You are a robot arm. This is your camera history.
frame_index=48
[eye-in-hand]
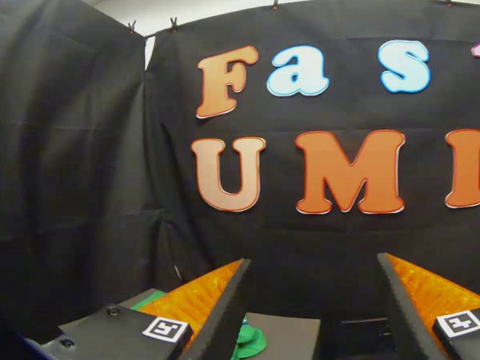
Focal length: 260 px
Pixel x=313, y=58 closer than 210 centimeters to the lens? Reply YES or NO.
YES
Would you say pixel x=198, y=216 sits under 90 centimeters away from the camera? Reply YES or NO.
NO
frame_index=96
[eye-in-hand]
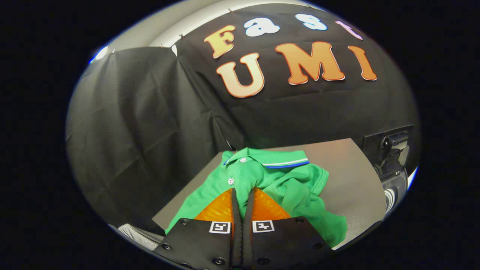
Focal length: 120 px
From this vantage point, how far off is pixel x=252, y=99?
Looks like 81.0 centimeters.
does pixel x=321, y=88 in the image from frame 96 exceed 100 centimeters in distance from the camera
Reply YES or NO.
NO
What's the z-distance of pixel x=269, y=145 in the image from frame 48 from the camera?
Close to 103.7 centimeters.
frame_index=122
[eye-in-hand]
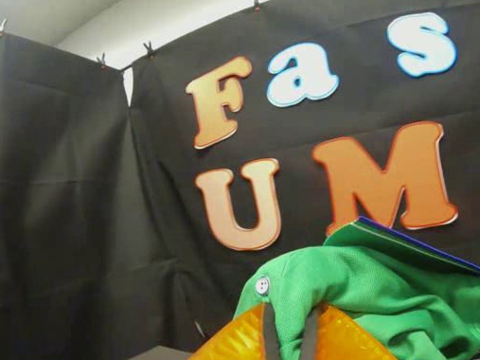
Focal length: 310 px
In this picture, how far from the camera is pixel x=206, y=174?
Maybe 116.5 centimeters.
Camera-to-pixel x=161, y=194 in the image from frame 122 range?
The camera is 127.1 centimeters from pixel x=161, y=194 in the image from frame 122.
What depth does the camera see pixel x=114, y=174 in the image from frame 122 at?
119.4 centimeters or so.
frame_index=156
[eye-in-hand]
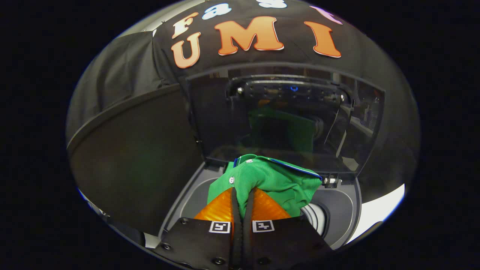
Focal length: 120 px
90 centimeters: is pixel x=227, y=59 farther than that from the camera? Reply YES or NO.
NO
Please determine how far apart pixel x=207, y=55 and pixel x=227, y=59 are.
It's about 16.1 centimeters.
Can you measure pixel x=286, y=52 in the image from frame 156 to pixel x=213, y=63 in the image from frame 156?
Close to 44.4 centimeters.
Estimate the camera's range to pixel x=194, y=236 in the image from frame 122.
120.0 centimeters.
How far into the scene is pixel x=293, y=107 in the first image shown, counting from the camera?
Pixel x=293, y=107 in the first image shown sits about 100.9 centimeters away.
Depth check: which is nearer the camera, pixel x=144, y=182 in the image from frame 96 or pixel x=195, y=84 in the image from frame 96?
Pixel x=144, y=182 in the image from frame 96 is closest.
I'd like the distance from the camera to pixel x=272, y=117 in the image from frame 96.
It's roughly 81.7 centimeters from the lens.
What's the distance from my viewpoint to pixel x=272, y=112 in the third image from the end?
Its depth is about 79.5 centimeters.
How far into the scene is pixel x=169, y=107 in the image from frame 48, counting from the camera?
It's 125.6 centimeters away.
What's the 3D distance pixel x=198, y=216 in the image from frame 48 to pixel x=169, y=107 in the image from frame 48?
About 61.5 centimeters apart.
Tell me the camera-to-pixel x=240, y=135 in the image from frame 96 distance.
That's 103.4 centimeters.
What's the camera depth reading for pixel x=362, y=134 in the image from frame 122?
I'd say 88.0 centimeters.
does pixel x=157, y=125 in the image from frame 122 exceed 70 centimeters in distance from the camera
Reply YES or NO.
YES
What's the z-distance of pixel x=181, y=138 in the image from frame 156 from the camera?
Roughly 30.7 centimeters.
